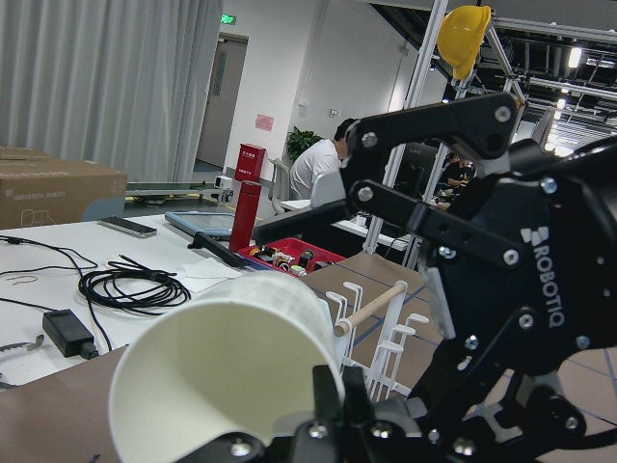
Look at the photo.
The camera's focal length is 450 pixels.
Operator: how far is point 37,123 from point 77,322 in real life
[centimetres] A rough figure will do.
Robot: 305 centimetres
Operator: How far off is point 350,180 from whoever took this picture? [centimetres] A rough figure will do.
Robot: 17 centimetres
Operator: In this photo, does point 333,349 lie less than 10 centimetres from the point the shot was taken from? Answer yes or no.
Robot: No
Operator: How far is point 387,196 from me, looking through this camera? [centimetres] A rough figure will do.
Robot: 16 centimetres
